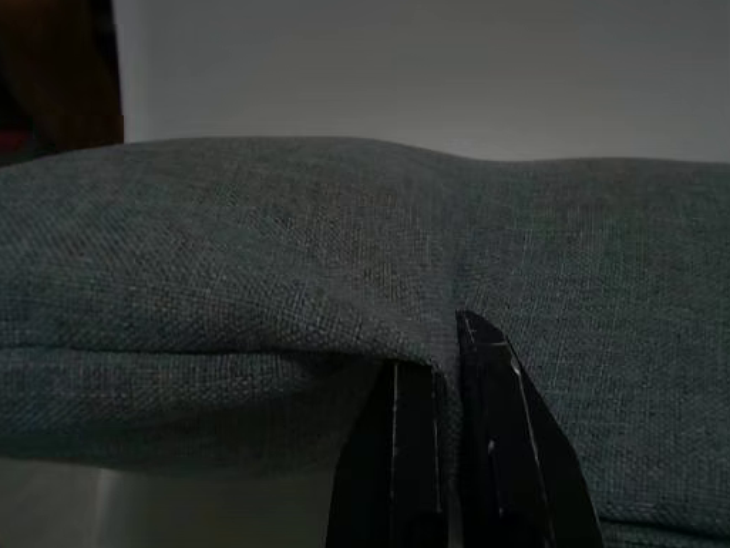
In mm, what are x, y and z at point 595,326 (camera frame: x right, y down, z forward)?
(45, 10, 111)

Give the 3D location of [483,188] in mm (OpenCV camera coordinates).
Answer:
(31, -22, 150)

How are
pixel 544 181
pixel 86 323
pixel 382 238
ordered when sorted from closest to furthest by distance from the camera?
pixel 86 323 < pixel 382 238 < pixel 544 181

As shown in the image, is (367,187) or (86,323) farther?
(367,187)

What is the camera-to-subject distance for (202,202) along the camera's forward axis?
9.8 cm

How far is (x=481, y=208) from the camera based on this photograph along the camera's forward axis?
0.142 metres

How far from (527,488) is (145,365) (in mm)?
51

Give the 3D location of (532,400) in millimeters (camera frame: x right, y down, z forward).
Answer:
(23, 17, 77)

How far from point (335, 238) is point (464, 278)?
4.0cm

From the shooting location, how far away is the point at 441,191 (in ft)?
0.435

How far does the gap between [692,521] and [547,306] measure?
0.152 ft

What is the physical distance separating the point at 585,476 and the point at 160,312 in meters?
0.069

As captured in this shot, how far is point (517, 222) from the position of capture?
0.448 ft

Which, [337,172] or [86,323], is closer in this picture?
[86,323]

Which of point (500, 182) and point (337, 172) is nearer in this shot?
point (337, 172)

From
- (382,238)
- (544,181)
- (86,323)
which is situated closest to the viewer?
(86,323)

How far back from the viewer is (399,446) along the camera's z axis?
2.83 inches

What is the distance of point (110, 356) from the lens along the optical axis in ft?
0.258

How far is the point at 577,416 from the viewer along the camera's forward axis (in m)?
0.098

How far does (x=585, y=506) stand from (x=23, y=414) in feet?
0.238

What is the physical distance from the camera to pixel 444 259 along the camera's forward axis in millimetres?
108

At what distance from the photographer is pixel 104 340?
0.079m

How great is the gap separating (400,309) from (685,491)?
0.052 meters
